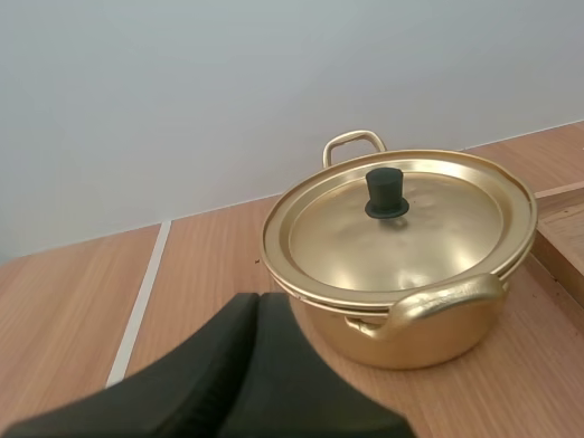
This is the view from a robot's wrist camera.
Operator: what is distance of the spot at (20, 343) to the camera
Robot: ~14.9 in
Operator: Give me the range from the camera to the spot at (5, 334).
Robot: ~15.5 in
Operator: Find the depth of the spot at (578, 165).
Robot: ~15.7 in
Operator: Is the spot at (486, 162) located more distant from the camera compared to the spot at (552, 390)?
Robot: yes
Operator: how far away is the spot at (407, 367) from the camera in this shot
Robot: ~10.0 in
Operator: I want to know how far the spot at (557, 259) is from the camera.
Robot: ~11.2 in
